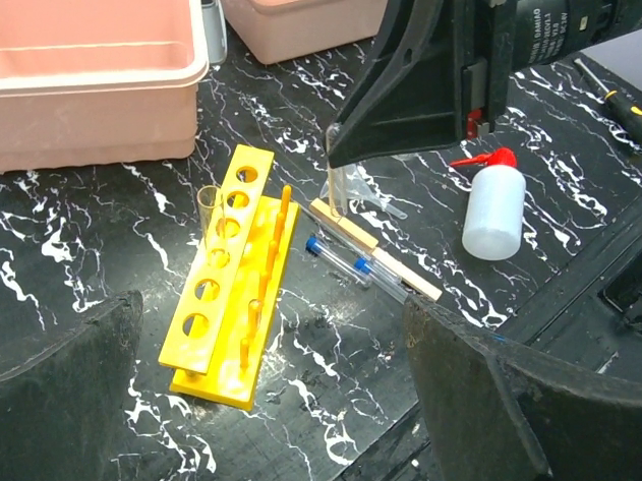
Q1. Which way should the pink tub @ [55, 81] slide to get farther from the centre of the photo, left or right?
A1. left

Q2. Would shifting the gripper to the left, as the camera sees it, shrink its sideways misalignment with the squeeze bottle @ [495, 202]?
A2. no

Q3. From the camera's view, is it false that the squeeze bottle @ [495, 202] is to the left of the gripper?
A3. yes

